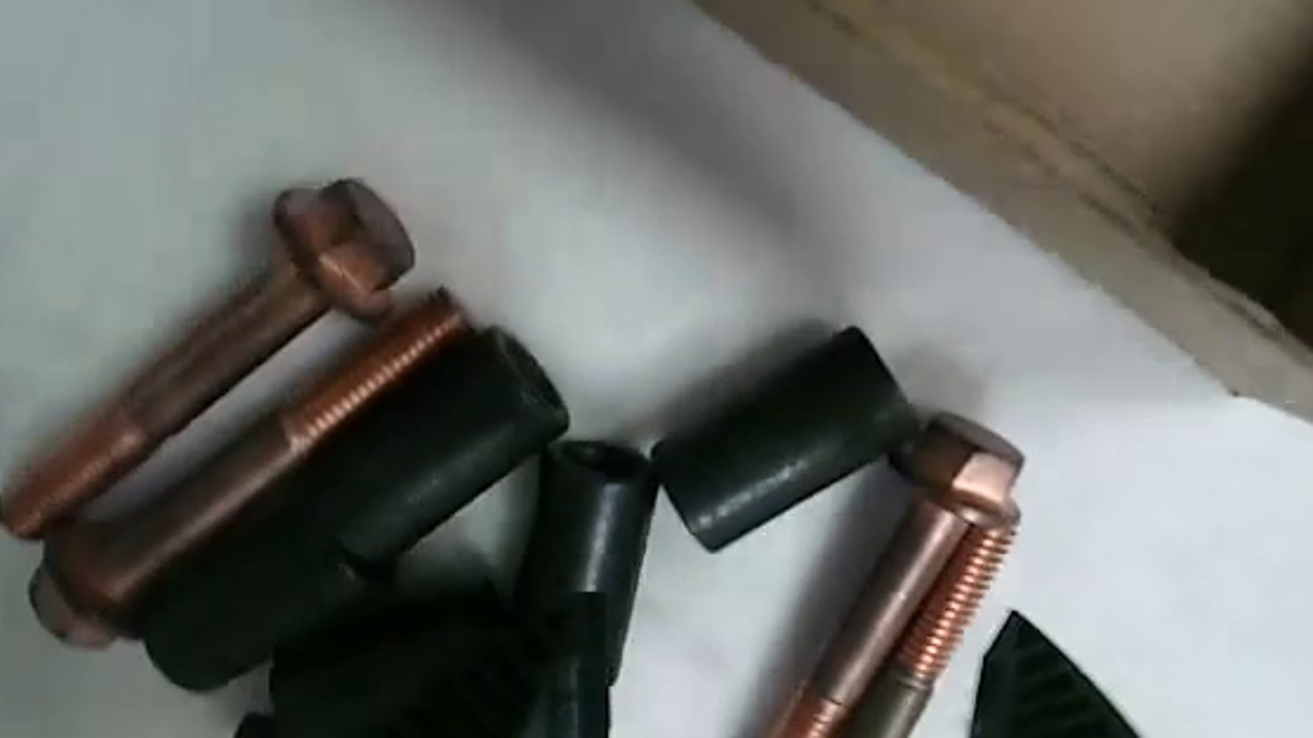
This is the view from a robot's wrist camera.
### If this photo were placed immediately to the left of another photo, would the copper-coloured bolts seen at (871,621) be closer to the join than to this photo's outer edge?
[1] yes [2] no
1

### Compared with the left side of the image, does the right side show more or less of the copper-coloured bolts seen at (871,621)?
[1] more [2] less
1

